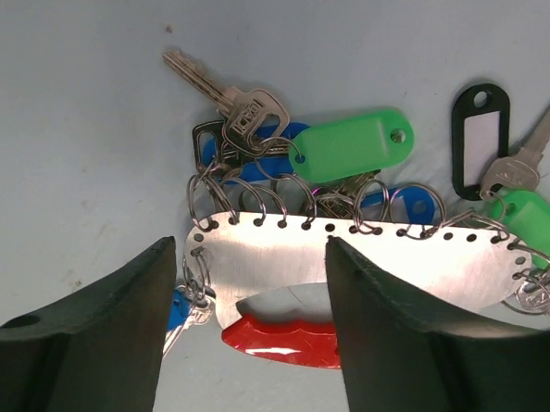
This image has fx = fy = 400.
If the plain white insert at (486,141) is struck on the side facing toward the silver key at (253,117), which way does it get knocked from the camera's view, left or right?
Right.
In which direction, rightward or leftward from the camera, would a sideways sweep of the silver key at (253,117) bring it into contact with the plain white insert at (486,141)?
Rightward.
